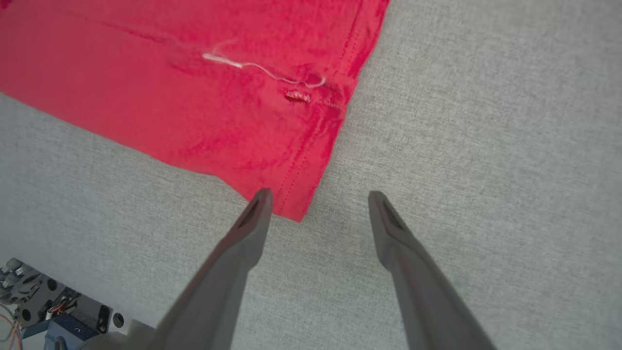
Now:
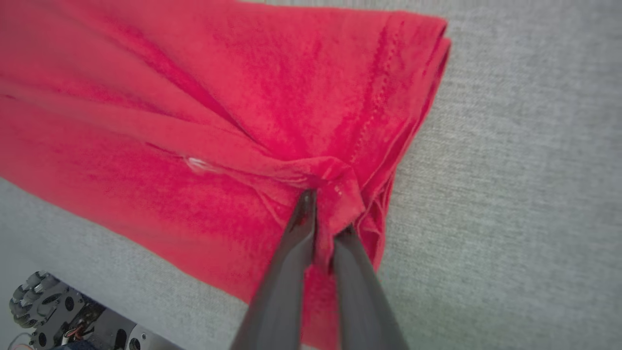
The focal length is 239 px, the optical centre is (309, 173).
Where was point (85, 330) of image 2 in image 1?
[68, 305]
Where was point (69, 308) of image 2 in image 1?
[51, 288]
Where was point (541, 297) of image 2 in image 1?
[395, 326]
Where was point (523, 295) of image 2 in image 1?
[385, 324]
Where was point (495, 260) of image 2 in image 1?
[372, 304]
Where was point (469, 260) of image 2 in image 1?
[358, 303]
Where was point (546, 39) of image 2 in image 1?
[419, 182]
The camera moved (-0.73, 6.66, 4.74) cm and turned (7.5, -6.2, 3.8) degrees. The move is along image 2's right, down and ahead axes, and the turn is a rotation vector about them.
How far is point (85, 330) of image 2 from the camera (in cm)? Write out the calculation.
Same point in image 1: (68, 305)
Lens distortion: too large to triangulate
Estimated depth: about 39.3 cm
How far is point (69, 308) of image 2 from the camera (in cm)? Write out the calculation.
Same point in image 1: (51, 288)
Lens distortion: too large to triangulate
Estimated depth: about 37.1 cm
